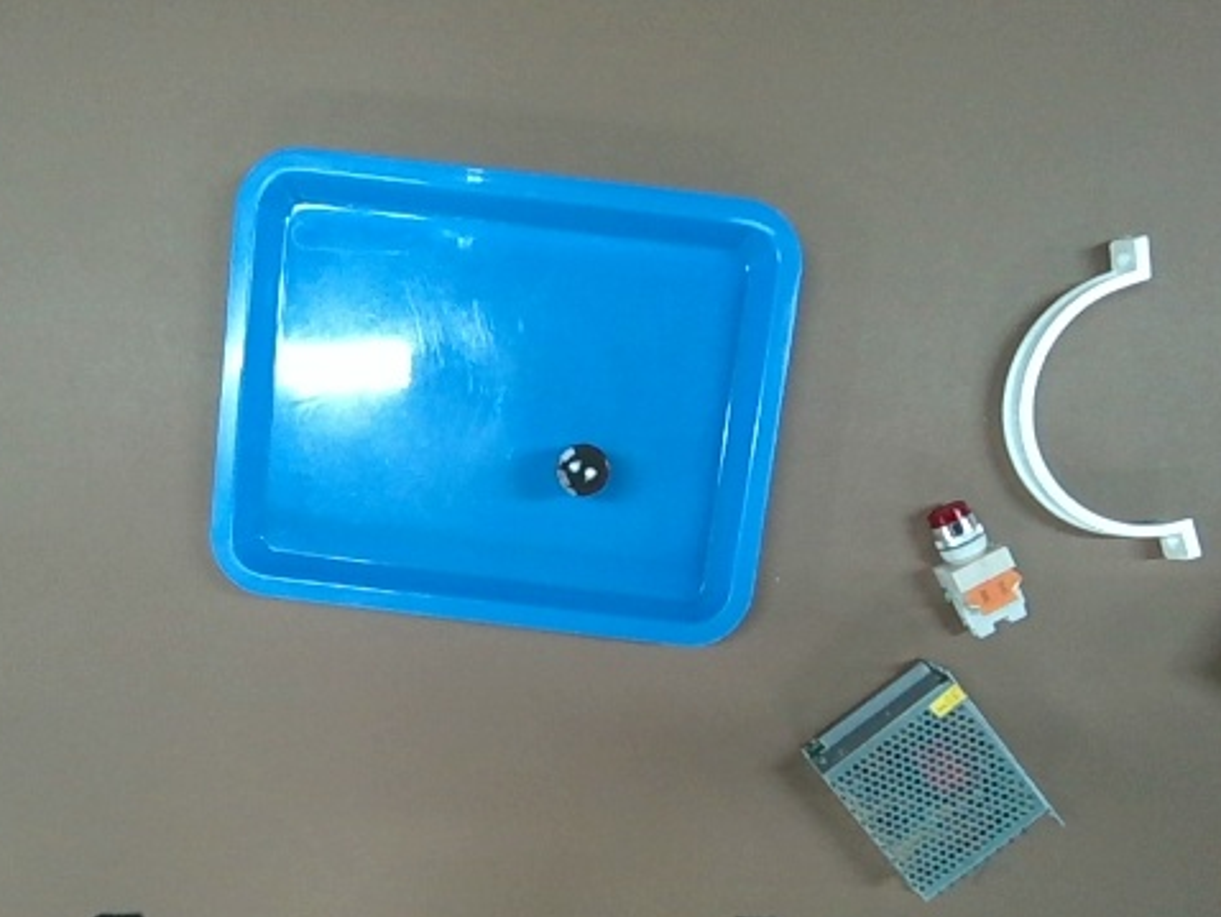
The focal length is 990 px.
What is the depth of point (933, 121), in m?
0.587
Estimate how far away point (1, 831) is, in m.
0.664
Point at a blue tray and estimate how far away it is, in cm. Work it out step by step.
Pixel: (312, 555)
Edge pixels: (224, 367), (780, 429)
Apparent size = √((780 - 224)² + (429 - 367)²) = 559 px
Physical size ≈ 33.3 cm
Depth = focal length × physical size / apparent size = 990 × 33.3 / 559 = 59.0 cm
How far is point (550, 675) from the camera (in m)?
0.642
